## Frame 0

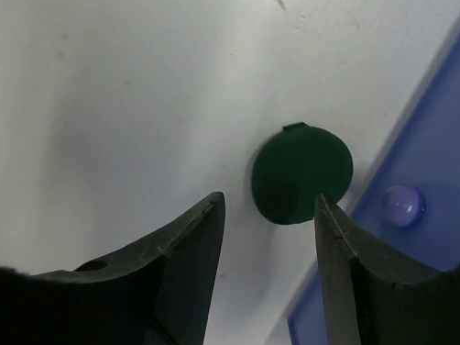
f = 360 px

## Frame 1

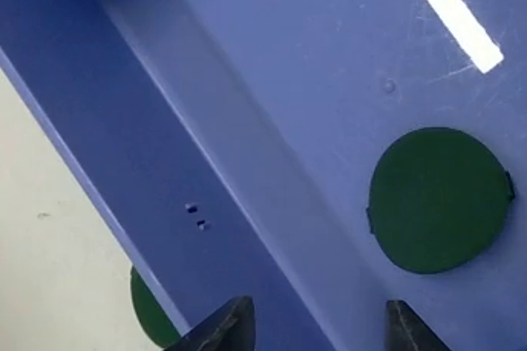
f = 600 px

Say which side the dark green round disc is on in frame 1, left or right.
Right
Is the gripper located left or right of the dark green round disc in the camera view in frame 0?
Left
